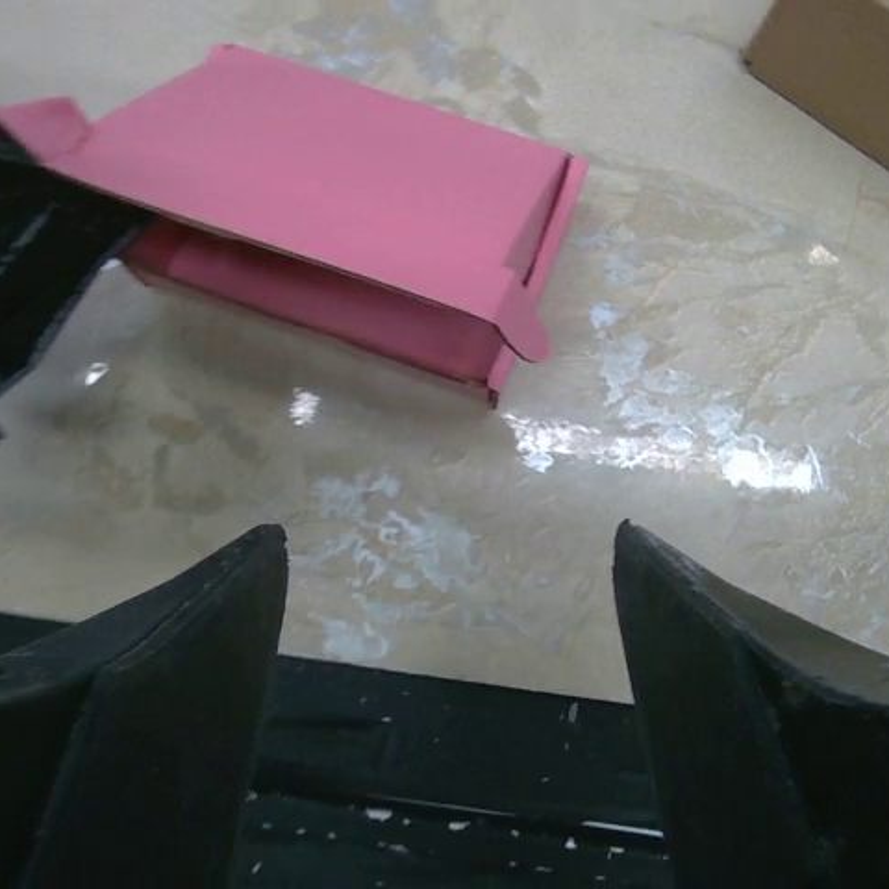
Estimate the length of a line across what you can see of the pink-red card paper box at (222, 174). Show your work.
Actual size ≈ 14.2 cm
Endpoints: (18, 106), (545, 281)
Apparent size = √((545 - 18)² + (281 - 106)²) = 555 px
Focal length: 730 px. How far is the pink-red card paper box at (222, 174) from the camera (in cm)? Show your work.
Distance = focal length × actual size / apparent size = 730 × 14.2 / 555 = 18.7 cm
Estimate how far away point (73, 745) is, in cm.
6.5
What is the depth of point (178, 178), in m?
0.170
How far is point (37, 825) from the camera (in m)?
0.062
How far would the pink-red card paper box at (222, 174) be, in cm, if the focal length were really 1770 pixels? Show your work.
Distance = focal length × actual size / apparent size = 1770 × 14.2 / 555 = 45.3 cm
